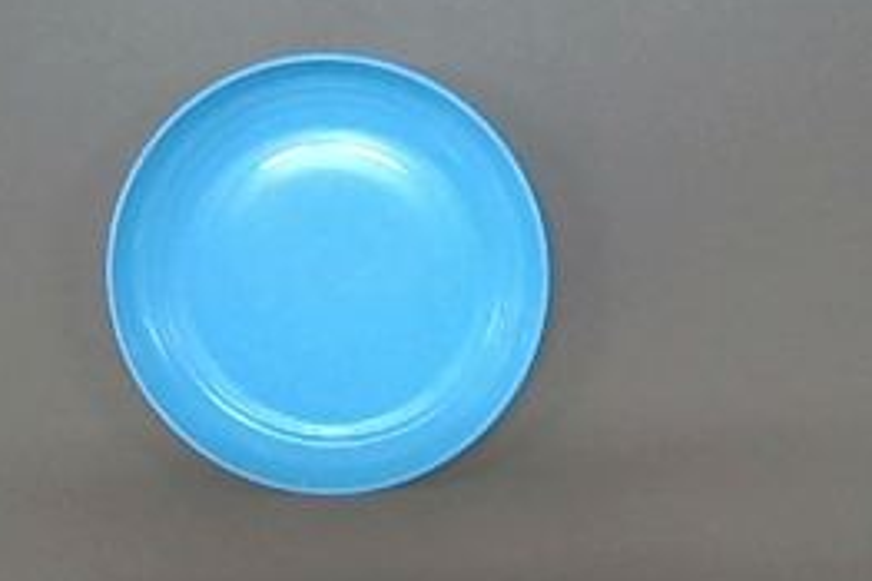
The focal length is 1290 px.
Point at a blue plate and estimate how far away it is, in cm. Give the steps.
Location: (329, 277)
Endpoints: (107, 273), (552, 273)
Apparent size = 552 - 107 = 445 px
Real size ≈ 19.9 cm
Distance from the camera = focal length · real size / apparent size = 1290 · 19.9 / 445 = 57.7 cm
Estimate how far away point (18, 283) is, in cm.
60.1
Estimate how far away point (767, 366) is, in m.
0.605
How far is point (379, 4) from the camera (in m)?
0.581
